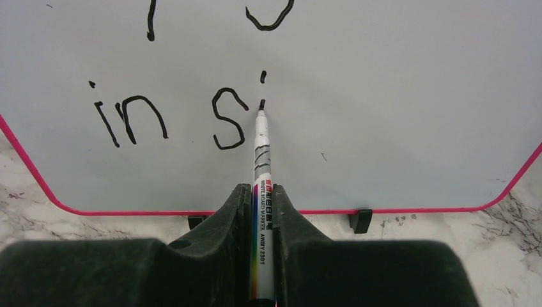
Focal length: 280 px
The spot at pixel [337, 146] sits 219 mm from the camera.
The camera is separated from the spot at pixel [316, 188] by 247 mm.
Measured from the camera, the closer of the spot at pixel [118, 193] and the spot at pixel [75, 22] is the spot at pixel [75, 22].
